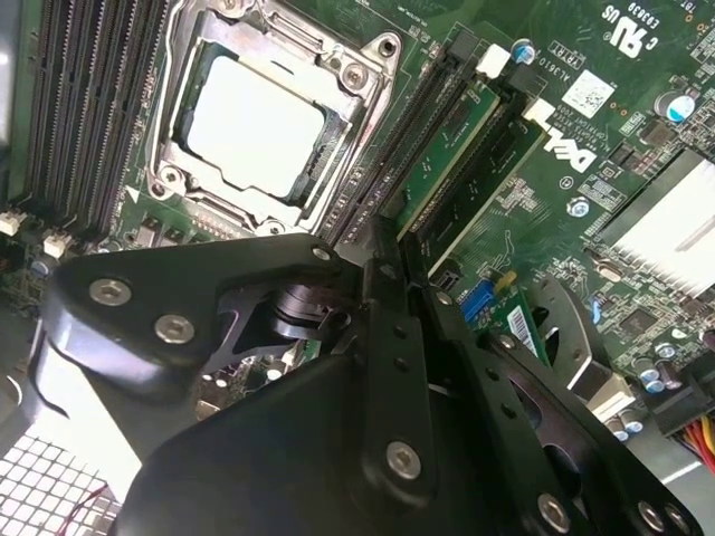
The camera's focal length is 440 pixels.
Q1. Tell me the distance from the camera to the spot at (468, 252). No need to be exact.
A1. 0.19 m

Q2. camera to the spot at (687, 49) distance pls
No need to be exact.
A2. 0.14 m

Q3. Pick the farther one: the spot at (515, 372) or the spot at (312, 199).
A3. The spot at (312, 199)

